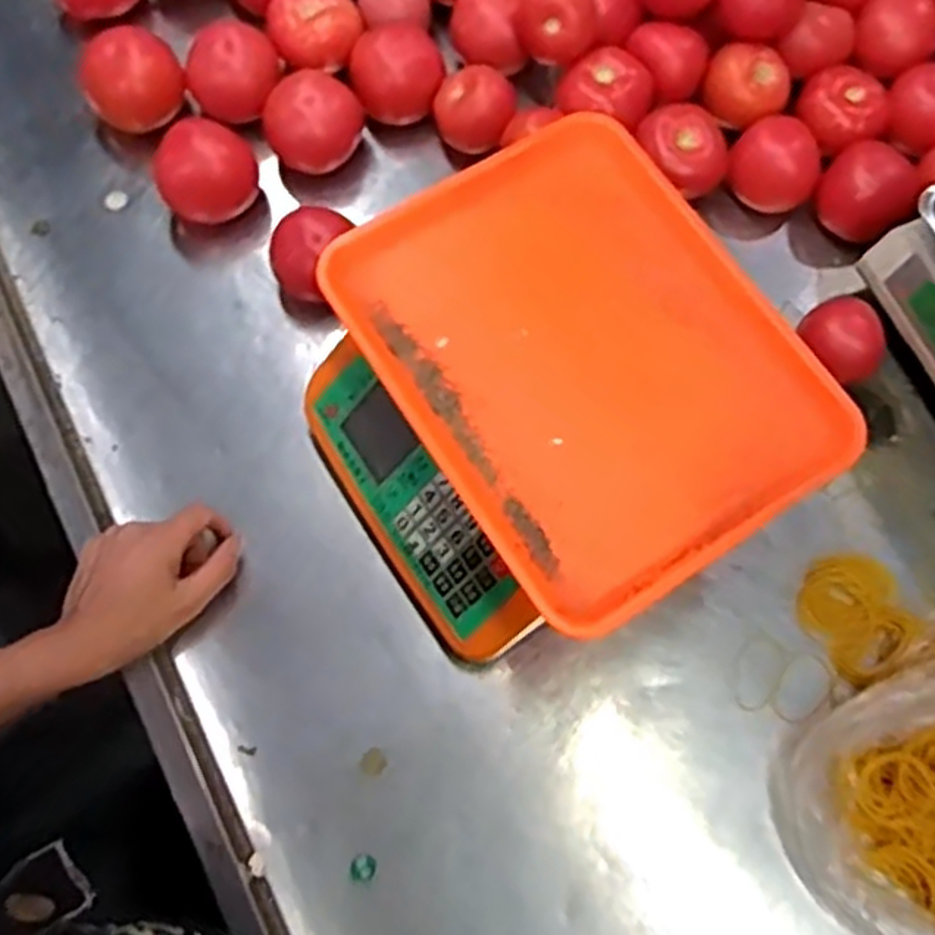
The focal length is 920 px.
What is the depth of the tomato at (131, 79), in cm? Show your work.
Endpoints: (131, 25), (131, 134)
Physical size ≈ 8.6 cm
Apparent size = 134 - 25 = 109 px
Depth = focal length * physical size / apparent size = 920 * 8.6 / 109 = 72.6 cm
